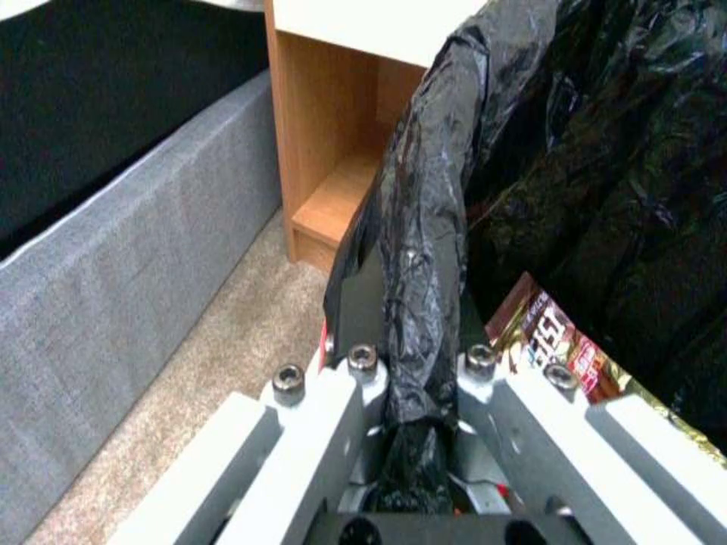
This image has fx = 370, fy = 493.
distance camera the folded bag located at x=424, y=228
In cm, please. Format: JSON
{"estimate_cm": 10}

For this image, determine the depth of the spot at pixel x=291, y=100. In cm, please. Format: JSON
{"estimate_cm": 51}

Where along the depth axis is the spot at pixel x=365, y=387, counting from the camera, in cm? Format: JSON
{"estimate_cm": 9}

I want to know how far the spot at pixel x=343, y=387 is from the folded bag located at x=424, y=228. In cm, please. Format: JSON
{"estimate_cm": 4}

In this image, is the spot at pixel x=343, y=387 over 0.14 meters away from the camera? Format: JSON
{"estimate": false}

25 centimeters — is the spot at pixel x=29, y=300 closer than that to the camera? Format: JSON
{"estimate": false}

